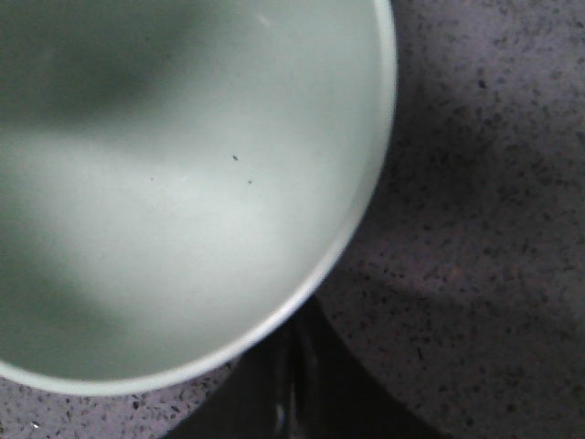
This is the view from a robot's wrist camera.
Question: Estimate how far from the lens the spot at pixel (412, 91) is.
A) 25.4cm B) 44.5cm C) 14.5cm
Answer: C) 14.5cm

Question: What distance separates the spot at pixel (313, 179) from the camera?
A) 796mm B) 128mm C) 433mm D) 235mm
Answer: B) 128mm

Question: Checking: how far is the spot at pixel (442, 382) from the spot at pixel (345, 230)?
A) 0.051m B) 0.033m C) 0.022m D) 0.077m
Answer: D) 0.077m

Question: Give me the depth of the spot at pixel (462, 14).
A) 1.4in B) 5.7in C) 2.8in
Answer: B) 5.7in

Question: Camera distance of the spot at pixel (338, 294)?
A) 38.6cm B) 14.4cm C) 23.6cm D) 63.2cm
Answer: B) 14.4cm

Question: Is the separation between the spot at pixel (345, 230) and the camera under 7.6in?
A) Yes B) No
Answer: A) Yes

